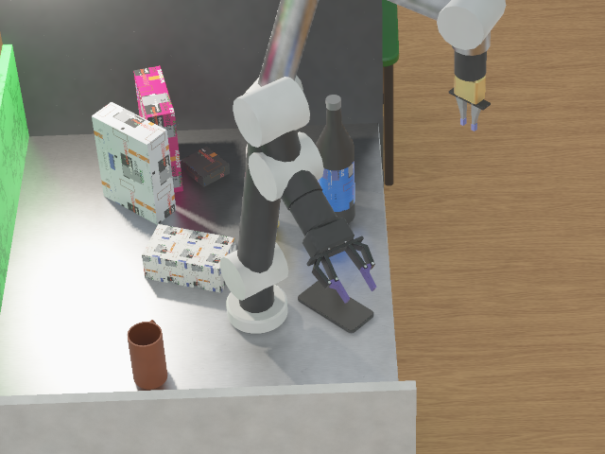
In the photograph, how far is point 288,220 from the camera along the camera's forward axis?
3.592 metres

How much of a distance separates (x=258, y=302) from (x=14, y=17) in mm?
831

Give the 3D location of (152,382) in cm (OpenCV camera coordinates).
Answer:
(-28.0, 29.1, 324.4)

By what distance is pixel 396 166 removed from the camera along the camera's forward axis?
5.100 m

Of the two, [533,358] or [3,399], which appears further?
[533,358]

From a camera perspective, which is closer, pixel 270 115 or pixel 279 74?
pixel 270 115

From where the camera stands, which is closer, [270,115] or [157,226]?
[270,115]

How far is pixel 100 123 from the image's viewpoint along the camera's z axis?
11.555ft

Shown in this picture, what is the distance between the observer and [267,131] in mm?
2911

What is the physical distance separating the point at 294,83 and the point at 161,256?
24.95 inches

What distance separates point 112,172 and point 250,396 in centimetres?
96.0

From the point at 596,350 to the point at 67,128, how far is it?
1.557m

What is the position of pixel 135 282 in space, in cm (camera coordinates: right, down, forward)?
(-33.4, 11.1, 347.2)

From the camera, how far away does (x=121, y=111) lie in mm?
3537

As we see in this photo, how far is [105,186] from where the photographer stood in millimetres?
3647

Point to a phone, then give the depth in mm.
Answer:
(336,307), 3385 mm

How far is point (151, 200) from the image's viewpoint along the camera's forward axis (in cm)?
355.7

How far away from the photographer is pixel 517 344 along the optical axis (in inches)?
178.93
